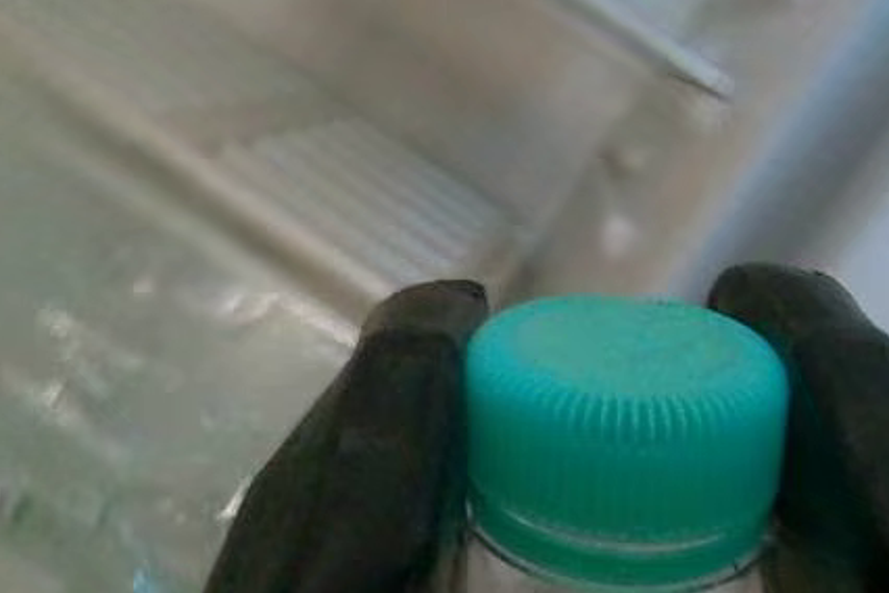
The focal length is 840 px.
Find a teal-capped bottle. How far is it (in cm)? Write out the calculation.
Pixel: (627, 410)
Edges: (474, 527), (766, 527)
Size in the image = 766 - 474 = 292 px
Real size ≈ 2.6 cm
Distance from the camera = focal length · real size / size in the image = 840 · 2.6 / 292 = 7.5 cm
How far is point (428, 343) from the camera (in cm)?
7.8
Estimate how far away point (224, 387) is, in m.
0.394
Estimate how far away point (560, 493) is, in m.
0.070
